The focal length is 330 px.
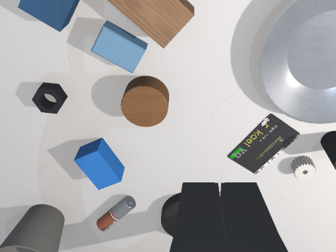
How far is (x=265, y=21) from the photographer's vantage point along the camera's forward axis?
34.9cm

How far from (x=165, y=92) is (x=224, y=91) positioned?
0.071 m

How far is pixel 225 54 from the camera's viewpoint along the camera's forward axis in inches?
14.65

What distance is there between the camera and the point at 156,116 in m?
0.388

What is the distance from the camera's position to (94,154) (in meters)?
0.423

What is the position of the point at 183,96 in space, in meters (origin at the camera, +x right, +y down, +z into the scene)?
(0.019, -0.035, 0.405)

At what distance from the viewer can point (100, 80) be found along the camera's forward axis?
39.9 cm

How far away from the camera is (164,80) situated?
39.4 centimetres

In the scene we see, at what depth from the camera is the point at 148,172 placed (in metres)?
0.473

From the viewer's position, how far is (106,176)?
0.442 metres

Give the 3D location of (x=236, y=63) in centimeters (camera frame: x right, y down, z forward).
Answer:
(7.9, -7.2, 37.7)

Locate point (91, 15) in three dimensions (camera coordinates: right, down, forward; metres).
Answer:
(-0.081, -0.118, 0.357)

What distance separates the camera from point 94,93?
0.409m
